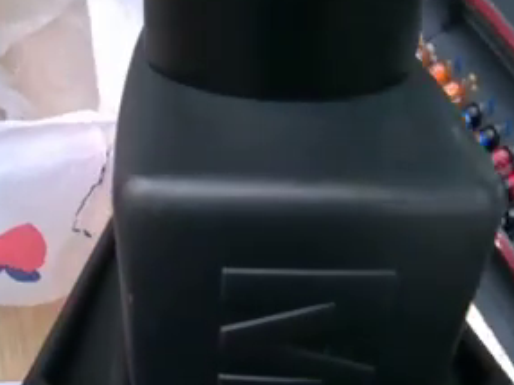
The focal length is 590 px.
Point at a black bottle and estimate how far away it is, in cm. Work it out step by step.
Location: (308, 186)
Edge pixels: (115, 214), (500, 214)
Size in the image = 500 - 115 = 385 px
Real size ≈ 3.6 cm
Distance from the camera = focal length * real size / size in the image = 590 * 3.6 / 385 = 5.5 cm
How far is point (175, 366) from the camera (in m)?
0.065
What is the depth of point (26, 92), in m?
0.378
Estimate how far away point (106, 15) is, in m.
0.328
